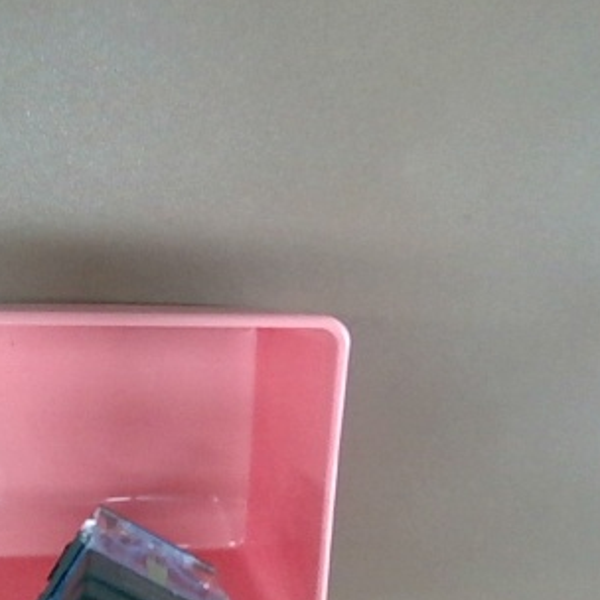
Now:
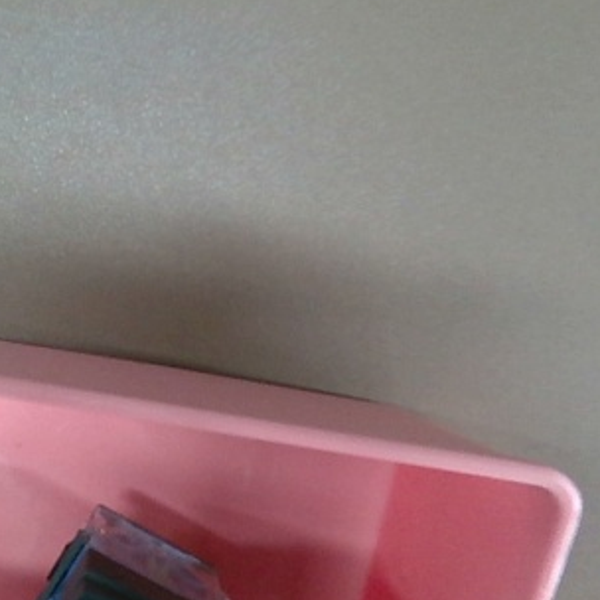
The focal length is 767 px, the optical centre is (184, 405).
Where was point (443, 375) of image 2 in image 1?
[278, 279]
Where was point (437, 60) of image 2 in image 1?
[231, 51]
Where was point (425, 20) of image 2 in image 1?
[218, 24]
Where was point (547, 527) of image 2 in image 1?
[334, 356]
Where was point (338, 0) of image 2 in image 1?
[153, 18]
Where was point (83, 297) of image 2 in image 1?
[5, 262]
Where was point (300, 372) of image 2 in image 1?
[175, 292]
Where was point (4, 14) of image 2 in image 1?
out of view
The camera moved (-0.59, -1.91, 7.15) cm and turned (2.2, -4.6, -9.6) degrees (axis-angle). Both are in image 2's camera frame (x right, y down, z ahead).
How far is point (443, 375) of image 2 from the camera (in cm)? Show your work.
In image 1: (278, 279)
Lens distortion: small
With the camera's turn undone = (278, 279) rotated by (-2.2, 4.6, 9.6) degrees = (358, 330)
Shift in x = 358 − 443 = -85 px
Pixels from centre = 358 − 184 = 174 px
Depth = (focal length × move right − pixels from centre × move ahead) ÷ shift = (767 × (-0.59) − 174 × 7.15) ÷ (-85) = (-452.53 − 1244.1) ÷ (-85) = -1696.63 ÷ (-85) = 20.0 cm
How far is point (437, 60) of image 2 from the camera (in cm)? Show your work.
In image 1: (231, 51)
Lens distortion: small
With the camera's turn undone = (231, 51) rotated by (-2.2, 4.6, 9.6) degrees = (348, 100)
Shift in x = 348 − 437 = -89 px
Pixels from centre = 348 − 184 = 164 px
Depth = (focal length × move right − pixels from centre × move ahead) ÷ shift = (767 × (-0.59) − 164 × 7.15) ÷ (-89) = (-452.53 − 1172.6) ÷ (-89) = -1625.13 ÷ (-89) = 18.3 cm
